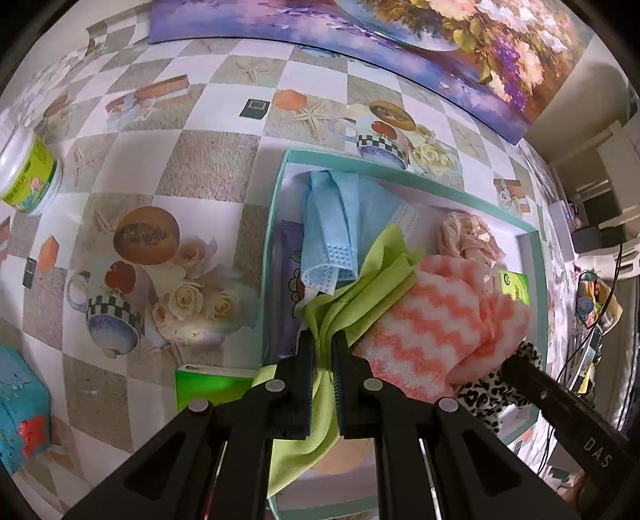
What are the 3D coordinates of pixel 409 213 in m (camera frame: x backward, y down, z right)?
(-0.156, -0.042, 0.061)

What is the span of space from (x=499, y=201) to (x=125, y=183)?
1.225 ft

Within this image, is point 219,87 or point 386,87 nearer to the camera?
point 219,87

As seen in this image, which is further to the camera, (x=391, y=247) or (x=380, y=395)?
(x=391, y=247)

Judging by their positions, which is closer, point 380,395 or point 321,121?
point 380,395

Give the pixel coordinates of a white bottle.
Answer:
(28, 172)

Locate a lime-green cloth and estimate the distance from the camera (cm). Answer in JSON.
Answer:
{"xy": [380, 288], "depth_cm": 12.1}

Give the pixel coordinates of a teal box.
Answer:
(20, 408)

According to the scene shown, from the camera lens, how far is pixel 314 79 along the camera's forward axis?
0.187m

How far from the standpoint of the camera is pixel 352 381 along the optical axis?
3.28 inches

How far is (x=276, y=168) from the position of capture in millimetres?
161

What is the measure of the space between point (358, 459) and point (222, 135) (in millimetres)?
254

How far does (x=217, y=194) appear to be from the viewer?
0.147 meters

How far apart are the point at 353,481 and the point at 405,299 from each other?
14.0 cm

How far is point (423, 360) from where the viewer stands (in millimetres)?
115

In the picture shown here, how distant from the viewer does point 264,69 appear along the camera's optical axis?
0.176m

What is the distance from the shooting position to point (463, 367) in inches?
4.79

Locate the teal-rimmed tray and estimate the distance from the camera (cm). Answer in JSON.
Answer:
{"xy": [399, 174], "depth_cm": 15.0}

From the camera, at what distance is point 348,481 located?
0.428 feet

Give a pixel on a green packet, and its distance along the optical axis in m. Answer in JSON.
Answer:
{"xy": [212, 390], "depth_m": 0.107}

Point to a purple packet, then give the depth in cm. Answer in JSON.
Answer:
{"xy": [288, 288], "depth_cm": 13.1}

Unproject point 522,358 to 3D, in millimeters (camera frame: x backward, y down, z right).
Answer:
(-107, 52, 127)
